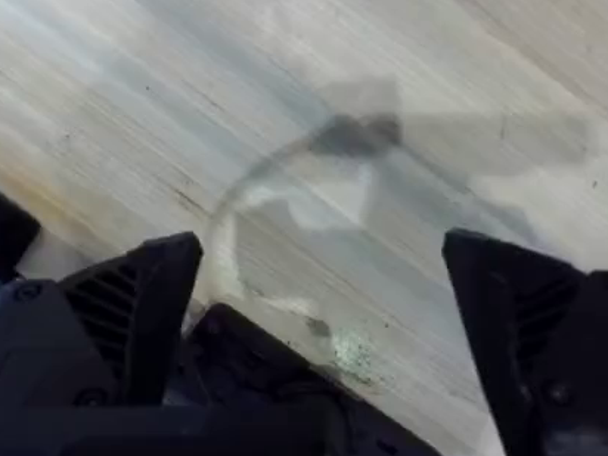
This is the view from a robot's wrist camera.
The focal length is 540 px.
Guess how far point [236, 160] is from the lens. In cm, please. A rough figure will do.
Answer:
35 cm
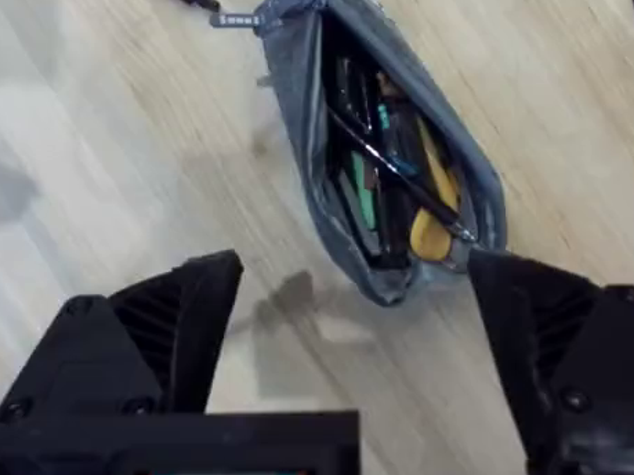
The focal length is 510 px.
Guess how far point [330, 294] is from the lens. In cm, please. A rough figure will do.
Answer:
35 cm
